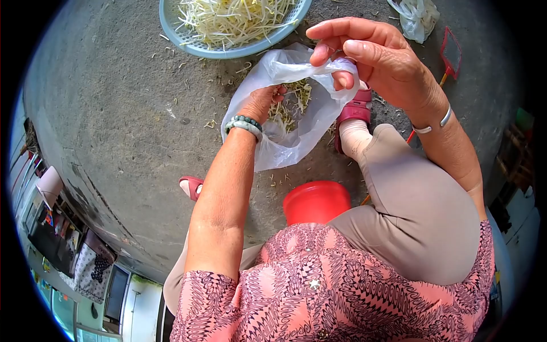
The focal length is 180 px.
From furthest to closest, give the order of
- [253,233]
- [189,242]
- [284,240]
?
[253,233]
[284,240]
[189,242]

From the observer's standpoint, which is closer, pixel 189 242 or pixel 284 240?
pixel 189 242

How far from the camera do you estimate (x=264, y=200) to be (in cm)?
64.4

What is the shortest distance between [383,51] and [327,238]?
29.7 centimetres

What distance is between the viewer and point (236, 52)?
0.805 feet

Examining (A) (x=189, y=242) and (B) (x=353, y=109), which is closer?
(A) (x=189, y=242)

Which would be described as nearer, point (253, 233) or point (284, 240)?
point (284, 240)

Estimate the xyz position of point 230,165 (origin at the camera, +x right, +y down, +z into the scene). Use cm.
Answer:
(-7.3, -0.3, 25.4)

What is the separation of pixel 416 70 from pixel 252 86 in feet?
0.790

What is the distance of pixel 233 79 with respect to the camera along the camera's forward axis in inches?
14.67

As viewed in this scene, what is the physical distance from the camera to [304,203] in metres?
0.533

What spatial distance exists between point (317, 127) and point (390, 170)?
134 mm

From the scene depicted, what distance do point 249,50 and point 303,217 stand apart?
464 mm

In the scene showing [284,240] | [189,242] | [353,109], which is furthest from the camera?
[353,109]

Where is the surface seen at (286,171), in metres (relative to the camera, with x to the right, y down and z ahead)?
(0.022, 0.014, 0.553)

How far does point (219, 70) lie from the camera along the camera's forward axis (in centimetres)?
36.0

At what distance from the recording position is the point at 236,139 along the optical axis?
10.81 inches

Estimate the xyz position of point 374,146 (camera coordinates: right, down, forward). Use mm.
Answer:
(183, -40, 301)

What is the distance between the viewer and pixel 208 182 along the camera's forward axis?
0.789 ft

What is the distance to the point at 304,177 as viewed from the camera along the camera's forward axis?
0.577 metres

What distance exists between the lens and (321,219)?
0.504 meters

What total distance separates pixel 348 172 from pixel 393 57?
0.489 m

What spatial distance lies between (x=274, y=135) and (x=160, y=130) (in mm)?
367
